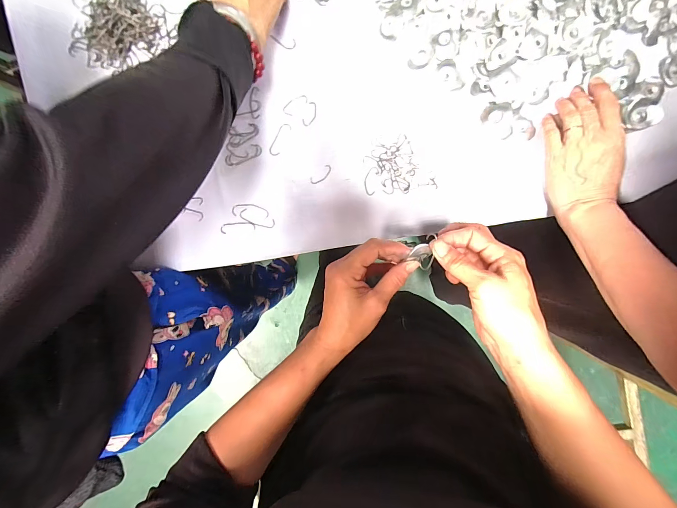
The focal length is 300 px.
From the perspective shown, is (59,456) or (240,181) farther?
(240,181)

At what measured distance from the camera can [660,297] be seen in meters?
0.255

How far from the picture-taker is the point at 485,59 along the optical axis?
1.185ft

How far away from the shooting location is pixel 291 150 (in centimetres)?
39.6

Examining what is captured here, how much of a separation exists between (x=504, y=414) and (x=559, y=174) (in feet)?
0.909

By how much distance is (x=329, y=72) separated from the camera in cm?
38.7

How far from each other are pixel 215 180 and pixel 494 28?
1.283 ft

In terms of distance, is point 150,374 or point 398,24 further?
point 398,24

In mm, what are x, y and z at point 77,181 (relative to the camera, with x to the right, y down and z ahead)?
(-117, -32, 134)

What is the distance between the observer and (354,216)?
398mm

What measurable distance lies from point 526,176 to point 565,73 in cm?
12.6

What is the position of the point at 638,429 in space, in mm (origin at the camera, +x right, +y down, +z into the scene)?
(877, 515, 870)

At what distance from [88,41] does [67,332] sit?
402 millimetres

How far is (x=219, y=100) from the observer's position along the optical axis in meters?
0.230

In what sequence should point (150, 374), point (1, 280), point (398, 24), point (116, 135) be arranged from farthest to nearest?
1. point (398, 24)
2. point (150, 374)
3. point (116, 135)
4. point (1, 280)

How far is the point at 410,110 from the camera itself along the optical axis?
0.379 m

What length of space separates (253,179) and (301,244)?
110mm

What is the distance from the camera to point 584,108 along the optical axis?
1.108 feet

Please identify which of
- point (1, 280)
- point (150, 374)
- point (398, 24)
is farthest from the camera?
point (398, 24)

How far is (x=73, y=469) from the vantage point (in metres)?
0.247

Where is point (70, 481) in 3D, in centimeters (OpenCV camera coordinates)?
(-22.5, 19.0, 24.9)

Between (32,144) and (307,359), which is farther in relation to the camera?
(307,359)

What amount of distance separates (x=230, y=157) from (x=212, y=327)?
0.232 m
